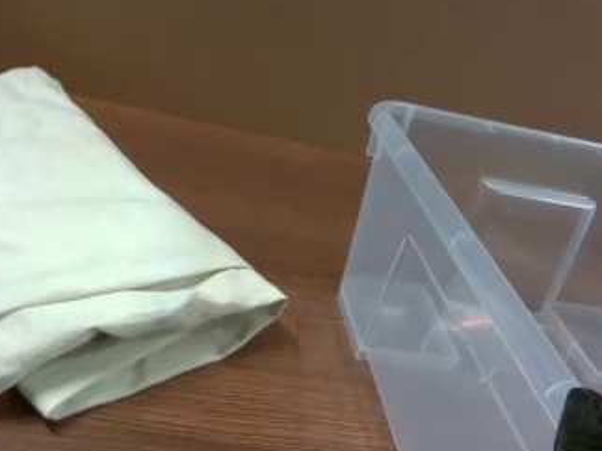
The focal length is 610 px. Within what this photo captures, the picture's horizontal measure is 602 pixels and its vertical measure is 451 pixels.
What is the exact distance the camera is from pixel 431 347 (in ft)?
0.904

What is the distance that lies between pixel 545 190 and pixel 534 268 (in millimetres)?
63

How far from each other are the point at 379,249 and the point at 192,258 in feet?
0.350

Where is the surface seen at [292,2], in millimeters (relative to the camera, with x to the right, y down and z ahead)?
(-8, -204, 544)

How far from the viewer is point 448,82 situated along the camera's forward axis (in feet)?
1.966

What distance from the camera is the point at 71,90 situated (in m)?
0.576

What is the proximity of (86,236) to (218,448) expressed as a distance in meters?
0.134

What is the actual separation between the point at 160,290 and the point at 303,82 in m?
0.328

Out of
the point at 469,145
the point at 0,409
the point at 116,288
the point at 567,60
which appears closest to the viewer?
the point at 0,409

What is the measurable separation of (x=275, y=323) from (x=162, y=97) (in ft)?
0.997

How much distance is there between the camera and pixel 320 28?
0.560 meters

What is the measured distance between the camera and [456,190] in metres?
0.398

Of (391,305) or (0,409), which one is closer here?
(0,409)

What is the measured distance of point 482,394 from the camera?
0.760 feet

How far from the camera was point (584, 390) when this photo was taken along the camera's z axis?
0.308 feet

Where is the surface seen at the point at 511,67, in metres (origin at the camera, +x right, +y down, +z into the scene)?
(0.206, -0.155, 0.595)

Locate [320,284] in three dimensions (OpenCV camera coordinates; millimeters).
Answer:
(13, 42, 428)

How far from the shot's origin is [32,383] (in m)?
0.272

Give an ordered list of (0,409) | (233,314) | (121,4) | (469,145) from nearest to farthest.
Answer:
(0,409), (233,314), (469,145), (121,4)

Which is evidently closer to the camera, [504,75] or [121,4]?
[121,4]

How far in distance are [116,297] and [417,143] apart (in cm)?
20.1

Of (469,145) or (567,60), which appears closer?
(469,145)

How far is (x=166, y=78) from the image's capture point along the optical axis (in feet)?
1.889
